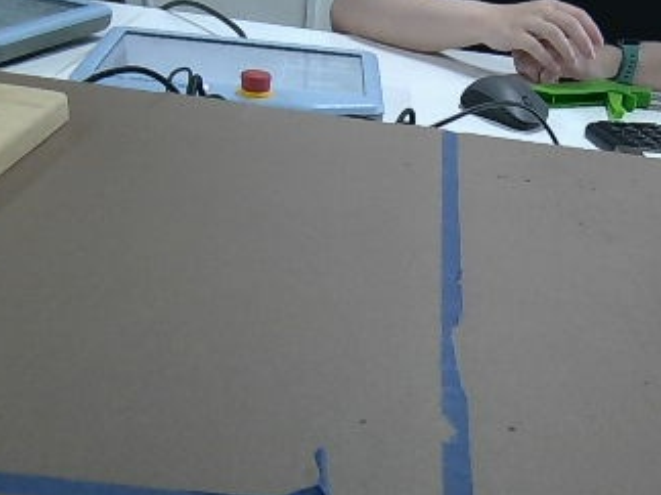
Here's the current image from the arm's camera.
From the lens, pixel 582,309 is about 0.434 m away.
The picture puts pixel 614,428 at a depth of 0.349 m.
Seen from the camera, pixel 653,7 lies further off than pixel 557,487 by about 0.924 m.
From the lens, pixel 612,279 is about 0.466 m away.
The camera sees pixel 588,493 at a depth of 0.314 m.
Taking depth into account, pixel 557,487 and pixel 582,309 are 0.135 m apart.
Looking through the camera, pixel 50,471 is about 0.306 m away.
